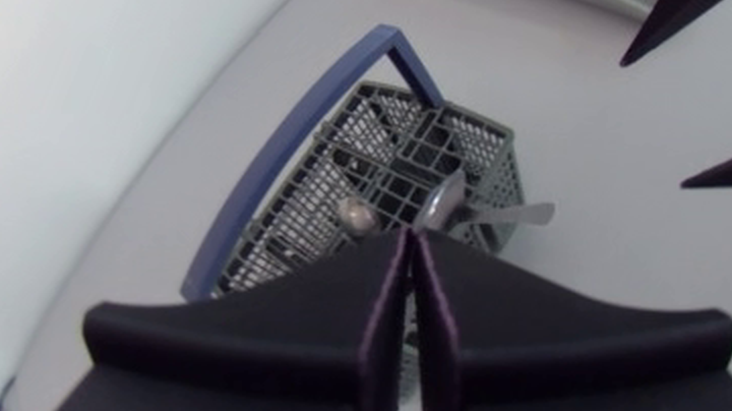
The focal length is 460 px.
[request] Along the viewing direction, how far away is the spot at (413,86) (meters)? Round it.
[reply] Maybe 0.32 meters.
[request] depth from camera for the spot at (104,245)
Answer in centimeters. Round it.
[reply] I'd say 62 centimeters.
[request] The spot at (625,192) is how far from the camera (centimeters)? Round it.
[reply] 37 centimeters or so.
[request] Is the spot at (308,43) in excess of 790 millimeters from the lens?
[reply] No.
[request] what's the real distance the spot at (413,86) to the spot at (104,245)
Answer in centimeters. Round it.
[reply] The distance is about 54 centimeters.
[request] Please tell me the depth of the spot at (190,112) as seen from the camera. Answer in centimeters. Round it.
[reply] 67 centimeters, roughly.
